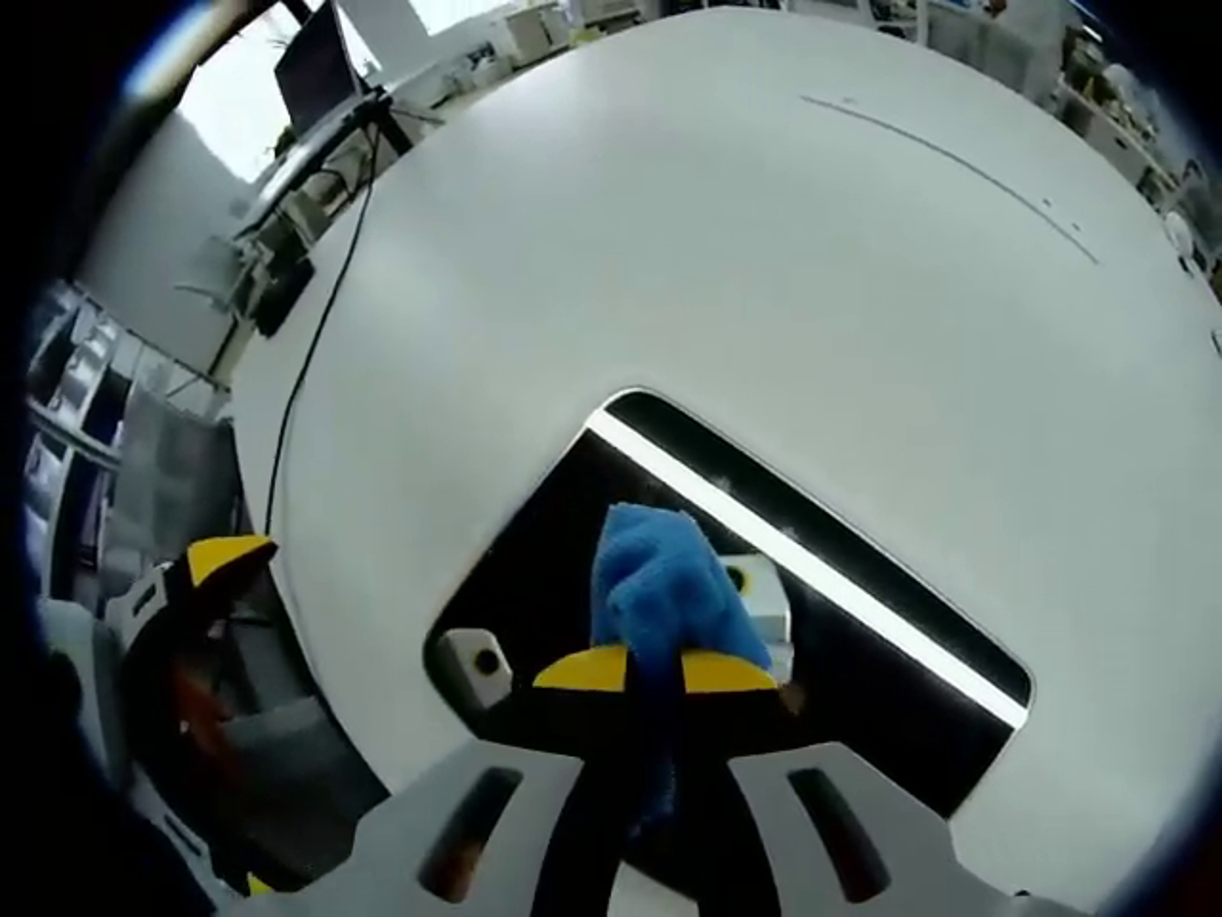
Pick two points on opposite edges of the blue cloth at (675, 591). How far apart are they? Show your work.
Physical span ≈ 4.1 cm
Endpoints: (592, 591), (736, 591)
Apparent span = 736 - 592 = 144 px
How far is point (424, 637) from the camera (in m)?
0.156
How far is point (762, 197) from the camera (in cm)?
18.6
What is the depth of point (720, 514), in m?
0.140
